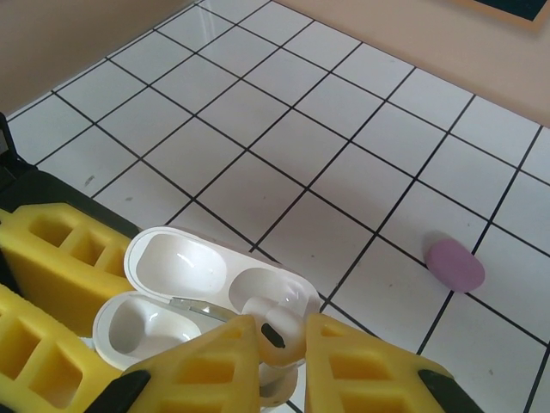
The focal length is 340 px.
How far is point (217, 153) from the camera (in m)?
0.452
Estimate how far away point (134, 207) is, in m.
0.411
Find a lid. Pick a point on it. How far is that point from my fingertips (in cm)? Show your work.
Where the fingertips would meet: at (282, 335), depth: about 9.3 cm
Lid: at (168, 264), depth: about 10.0 cm
Ahead = object depth - fingertip depth = 10.0 - 9.3 = 0.7 cm
Right of the fingertips: about -3.3 cm
Down from the fingertips: about -1.8 cm
Distance = sqrt(ahead^2 + right^2 + down^2) = sqrt(0.7^2 + (-3.3)^2 + (-1.8)^2) = 3.8 cm
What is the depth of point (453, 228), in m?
0.399
